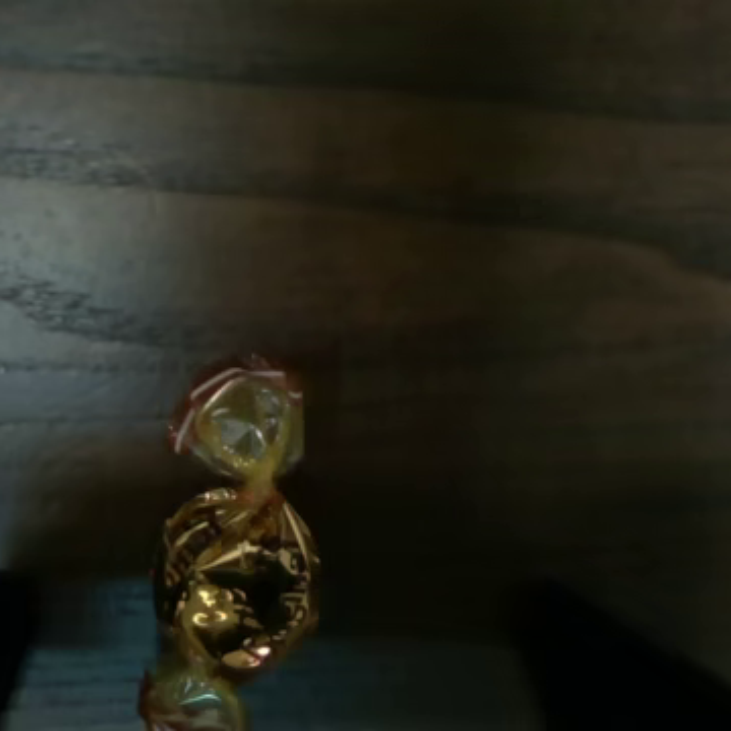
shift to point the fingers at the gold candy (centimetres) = left by 0.5, up by 1.6
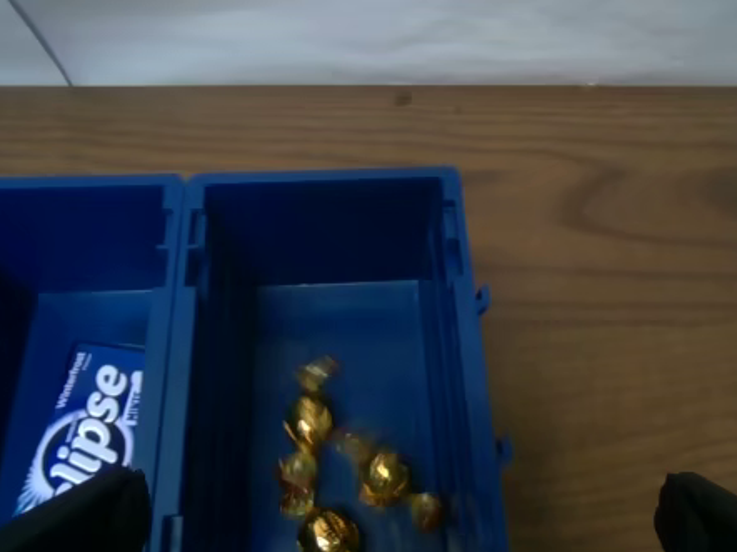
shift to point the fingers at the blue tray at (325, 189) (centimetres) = left by 3.3, up by 1.6
